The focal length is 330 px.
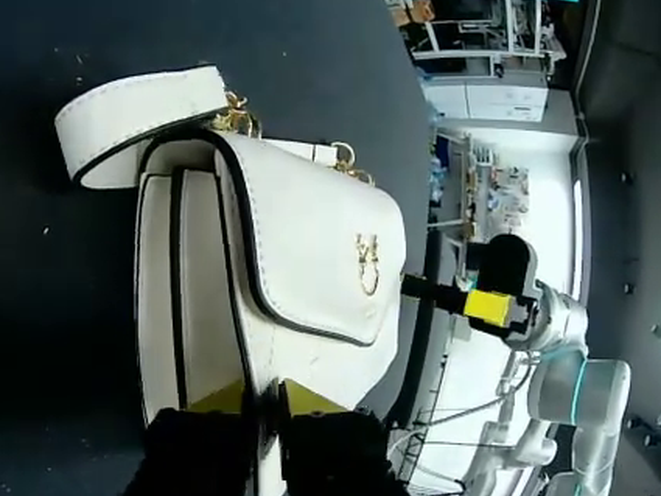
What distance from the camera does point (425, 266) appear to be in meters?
1.086

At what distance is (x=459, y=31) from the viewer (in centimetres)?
278.3

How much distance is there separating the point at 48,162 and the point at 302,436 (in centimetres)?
11.2

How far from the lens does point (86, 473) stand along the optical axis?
0.080m

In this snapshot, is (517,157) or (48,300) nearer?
(48,300)

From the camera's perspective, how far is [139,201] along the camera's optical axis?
10.1cm

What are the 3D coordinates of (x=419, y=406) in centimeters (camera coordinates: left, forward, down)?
(-36.1, 112.3, 58.8)

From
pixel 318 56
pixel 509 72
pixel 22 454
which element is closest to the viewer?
pixel 22 454

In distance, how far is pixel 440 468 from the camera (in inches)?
154.81

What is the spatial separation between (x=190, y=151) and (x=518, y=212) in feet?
18.274

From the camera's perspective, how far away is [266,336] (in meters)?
0.101

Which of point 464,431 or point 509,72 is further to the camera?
point 464,431

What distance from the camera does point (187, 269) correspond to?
0.103 meters

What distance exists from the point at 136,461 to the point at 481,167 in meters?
5.669

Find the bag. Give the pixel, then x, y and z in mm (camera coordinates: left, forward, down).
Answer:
[266, 252], at (19, 97, 1)

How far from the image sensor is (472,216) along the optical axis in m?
4.653

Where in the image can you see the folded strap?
(140, 122)

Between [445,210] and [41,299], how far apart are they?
506.4cm

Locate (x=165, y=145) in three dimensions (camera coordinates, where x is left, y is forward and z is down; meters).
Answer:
(0.056, 0.101, -0.037)
